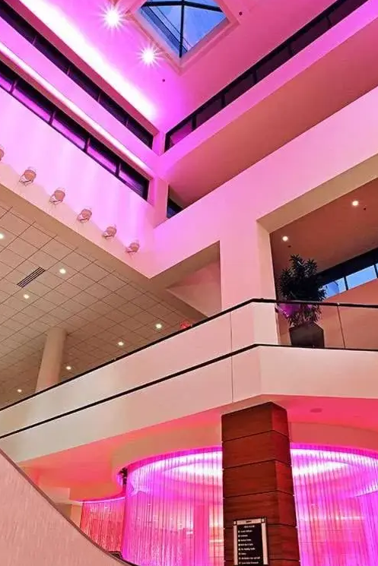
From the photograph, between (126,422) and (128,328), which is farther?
(128,328)

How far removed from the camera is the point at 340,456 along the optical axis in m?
7.26

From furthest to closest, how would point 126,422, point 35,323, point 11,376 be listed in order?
1. point 11,376
2. point 35,323
3. point 126,422

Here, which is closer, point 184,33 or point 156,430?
point 156,430

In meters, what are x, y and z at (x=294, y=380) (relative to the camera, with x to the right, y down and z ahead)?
(1.45, 1.35, 6.39)

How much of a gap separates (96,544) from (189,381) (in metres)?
5.20

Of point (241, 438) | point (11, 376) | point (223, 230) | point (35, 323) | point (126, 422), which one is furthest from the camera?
point (11, 376)

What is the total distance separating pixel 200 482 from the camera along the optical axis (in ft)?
26.1

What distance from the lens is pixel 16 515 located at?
1.79 meters

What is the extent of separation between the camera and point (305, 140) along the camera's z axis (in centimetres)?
910

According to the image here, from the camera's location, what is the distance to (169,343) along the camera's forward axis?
805 centimetres

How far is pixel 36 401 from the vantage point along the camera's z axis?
10.6m

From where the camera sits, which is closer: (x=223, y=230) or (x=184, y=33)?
(x=223, y=230)

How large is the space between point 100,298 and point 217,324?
15.1 feet

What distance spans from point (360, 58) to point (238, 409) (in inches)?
326

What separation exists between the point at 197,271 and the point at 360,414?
5.72m

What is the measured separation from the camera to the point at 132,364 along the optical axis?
845 centimetres

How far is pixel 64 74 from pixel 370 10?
689 centimetres

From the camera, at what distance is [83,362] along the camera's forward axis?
14256 mm

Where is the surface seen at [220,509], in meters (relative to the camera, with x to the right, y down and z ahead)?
(0.51, 3.62, 7.24)

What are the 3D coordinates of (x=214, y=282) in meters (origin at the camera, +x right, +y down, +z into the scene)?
(0.65, 0.01, 11.87)

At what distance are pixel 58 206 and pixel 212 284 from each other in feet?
14.1

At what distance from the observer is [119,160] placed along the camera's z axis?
40.3 ft
